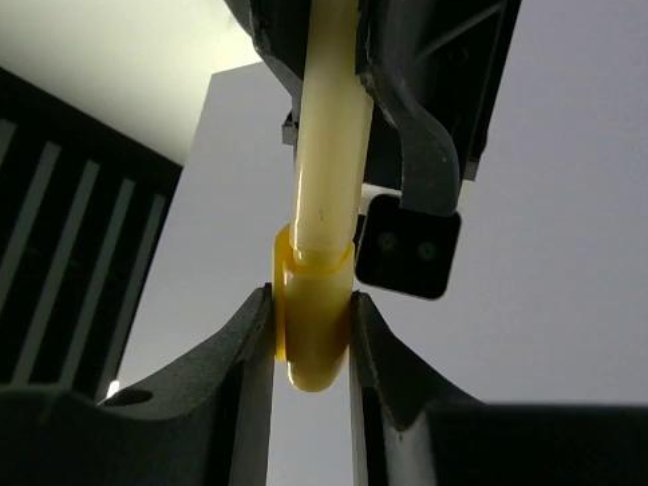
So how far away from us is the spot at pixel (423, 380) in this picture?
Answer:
0.085 m
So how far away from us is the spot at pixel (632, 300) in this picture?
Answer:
0.577 m
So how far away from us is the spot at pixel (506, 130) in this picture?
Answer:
0.737 m
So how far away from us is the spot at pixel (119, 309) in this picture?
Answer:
1.867 m
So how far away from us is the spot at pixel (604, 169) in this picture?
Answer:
0.642 m
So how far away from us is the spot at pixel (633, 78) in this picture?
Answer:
0.656 m
